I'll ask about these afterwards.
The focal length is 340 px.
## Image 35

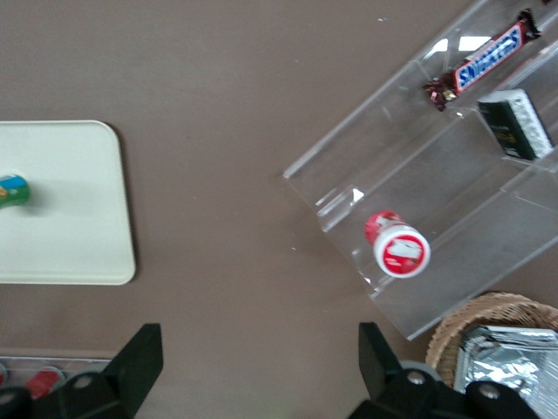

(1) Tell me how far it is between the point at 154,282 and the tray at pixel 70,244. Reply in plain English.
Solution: approx 6 in
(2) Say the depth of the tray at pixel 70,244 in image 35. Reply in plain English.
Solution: The tray at pixel 70,244 in image 35 sits about 22 in away.
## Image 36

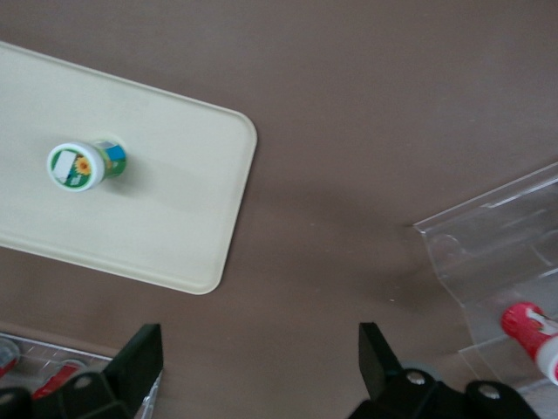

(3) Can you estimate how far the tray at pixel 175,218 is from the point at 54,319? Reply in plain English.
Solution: About 10 in.
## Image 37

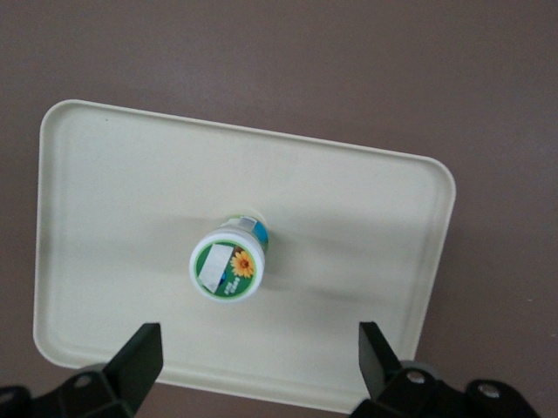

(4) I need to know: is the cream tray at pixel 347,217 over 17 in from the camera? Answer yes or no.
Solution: no
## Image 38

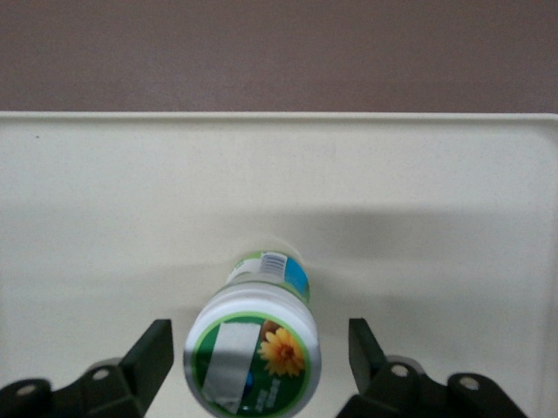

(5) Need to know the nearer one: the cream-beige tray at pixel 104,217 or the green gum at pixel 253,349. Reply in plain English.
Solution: The green gum is nearer the lens.
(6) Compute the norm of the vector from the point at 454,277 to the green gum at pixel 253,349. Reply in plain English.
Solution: I get 6 in.
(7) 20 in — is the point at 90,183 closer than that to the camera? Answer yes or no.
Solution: yes
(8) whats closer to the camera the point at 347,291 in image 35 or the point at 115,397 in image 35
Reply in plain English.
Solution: It looks like the point at 115,397 in image 35 is nearer.
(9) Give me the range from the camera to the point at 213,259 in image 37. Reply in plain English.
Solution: Maybe 10 in.
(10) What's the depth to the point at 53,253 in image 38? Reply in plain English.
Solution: The camera is 8 in from the point at 53,253 in image 38.
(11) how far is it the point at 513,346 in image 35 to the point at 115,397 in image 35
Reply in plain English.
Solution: I'd say 22 in.
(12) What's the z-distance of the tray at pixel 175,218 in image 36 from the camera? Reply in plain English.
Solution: Estimated at 19 in.
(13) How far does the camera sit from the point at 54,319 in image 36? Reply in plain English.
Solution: Roughly 20 in.
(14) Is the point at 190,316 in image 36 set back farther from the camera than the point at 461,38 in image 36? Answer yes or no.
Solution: yes
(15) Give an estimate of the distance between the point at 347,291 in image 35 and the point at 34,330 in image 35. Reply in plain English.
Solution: Approximately 22 in.
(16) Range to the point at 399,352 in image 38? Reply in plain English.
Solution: I'd say 8 in.
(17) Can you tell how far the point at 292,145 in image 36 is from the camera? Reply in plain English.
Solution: It's roughly 18 in from the lens.
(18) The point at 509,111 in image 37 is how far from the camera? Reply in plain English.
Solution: Close to 12 in.
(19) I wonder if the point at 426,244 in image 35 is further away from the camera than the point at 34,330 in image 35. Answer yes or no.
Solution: no
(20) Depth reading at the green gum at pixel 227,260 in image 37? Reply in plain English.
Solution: I'd estimate 10 in.
